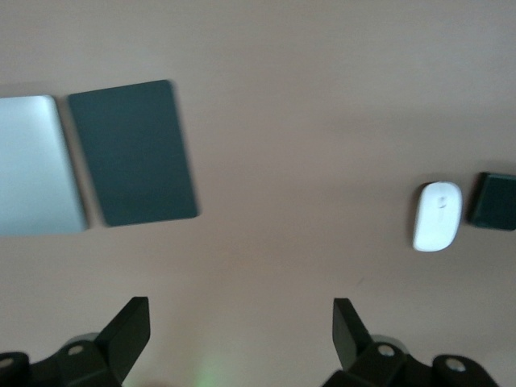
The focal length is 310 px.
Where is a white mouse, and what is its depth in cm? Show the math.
Pixel: (438, 218)
Edges: (434, 251), (442, 181)
Apparent size = sqrt((442 - 434)^2 + (251 - 181)^2) = 70 px
True size: about 11.1 cm
Depth = focal length * true size / apparent size = 310 * 11.1 / 70 = 49.2 cm
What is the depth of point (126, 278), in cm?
53.6
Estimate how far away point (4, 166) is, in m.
0.47
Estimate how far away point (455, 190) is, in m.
0.46
